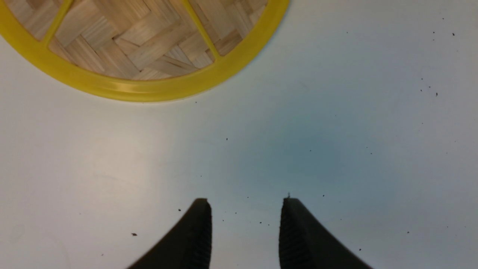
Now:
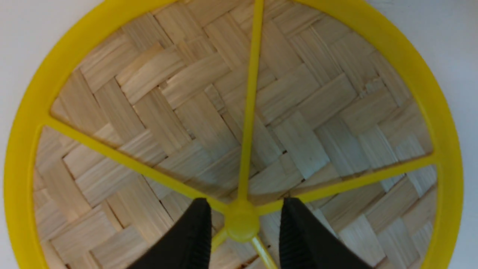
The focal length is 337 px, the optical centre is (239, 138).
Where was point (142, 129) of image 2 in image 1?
out of view
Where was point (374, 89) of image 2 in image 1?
out of view
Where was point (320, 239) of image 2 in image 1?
on the gripper
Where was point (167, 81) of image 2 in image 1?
out of view
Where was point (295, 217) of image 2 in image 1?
on the gripper
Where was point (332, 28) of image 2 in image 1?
out of view
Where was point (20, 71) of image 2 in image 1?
out of view
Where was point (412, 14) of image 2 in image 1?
out of view
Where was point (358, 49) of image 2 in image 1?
out of view
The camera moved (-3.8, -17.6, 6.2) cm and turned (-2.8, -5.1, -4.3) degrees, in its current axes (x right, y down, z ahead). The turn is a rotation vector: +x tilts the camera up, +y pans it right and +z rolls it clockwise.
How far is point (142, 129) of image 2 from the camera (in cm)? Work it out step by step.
Match in image 1: out of view, so can't triangulate
Depth by eye ≈ 16.0 cm
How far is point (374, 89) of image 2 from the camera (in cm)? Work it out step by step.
Match in image 1: out of view, so can't triangulate
Depth by eye ≈ 16.6 cm
